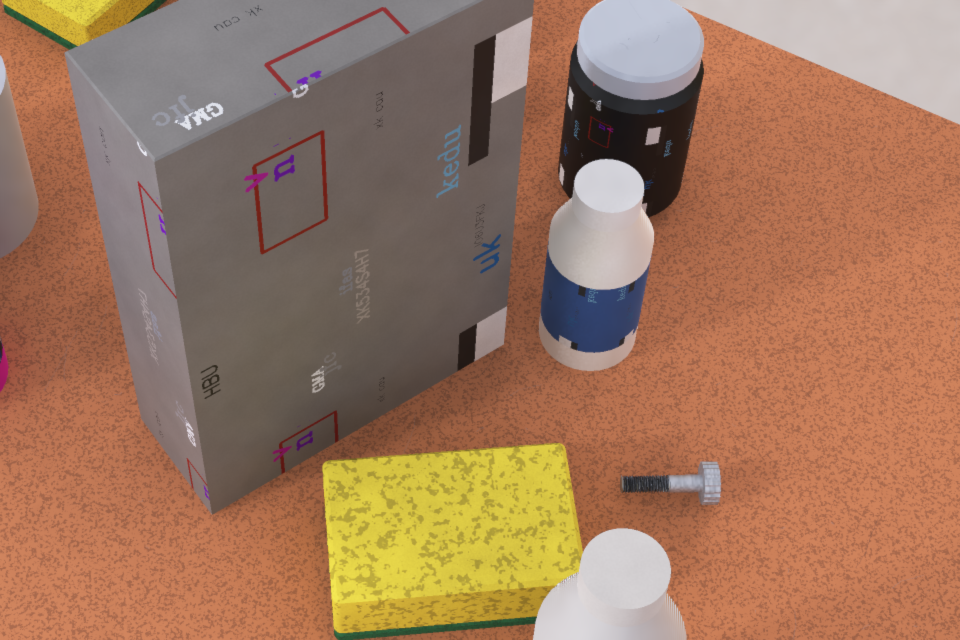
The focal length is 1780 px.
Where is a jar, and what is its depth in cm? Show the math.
Location: (633, 94)
Edges: (567, 90), (694, 116)
Span in the image = sqrt((694 - 567)^2 + (116 - 90)^2) = 130 px
Real span: about 6.1 cm
Depth = focal length * real span / span in the image = 1780 * 6.1 / 130 = 83.5 cm
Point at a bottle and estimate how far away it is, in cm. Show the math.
Location: (596, 268)
Edges: (546, 256), (647, 273)
Span in the image = sqrt((647 - 546)^2 + (273 - 256)^2) = 102 px
Real span: about 4.5 cm
Depth = focal length * real span / span in the image = 1780 * 4.5 / 102 = 78.5 cm
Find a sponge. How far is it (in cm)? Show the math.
Location: (448, 539)
Edges: (328, 550), (578, 531)
Span in the image = sqrt((578 - 328)^2 + (550 - 531)^2) = 251 px
Real span: about 10.3 cm
Depth = focal length * real span / span in the image = 1780 * 10.3 / 251 = 73.0 cm
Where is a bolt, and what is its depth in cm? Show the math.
Location: (679, 483)
Edges: (620, 483), (720, 483)
Span in the image = 720 - 620 = 100 px
Real span: about 4.4 cm
Depth = focal length * real span / span in the image = 1780 * 4.4 / 100 = 78.3 cm
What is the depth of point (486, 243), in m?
0.762
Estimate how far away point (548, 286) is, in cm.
80.4
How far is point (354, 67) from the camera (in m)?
0.620
